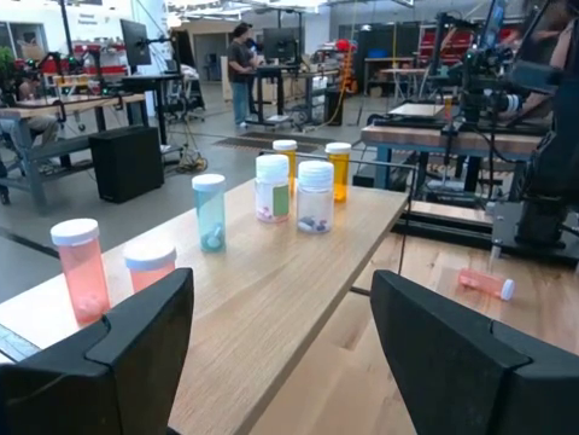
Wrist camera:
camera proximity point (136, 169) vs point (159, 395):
point (159, 395)
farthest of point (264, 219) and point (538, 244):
point (538, 244)
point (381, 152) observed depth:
1.75 meters
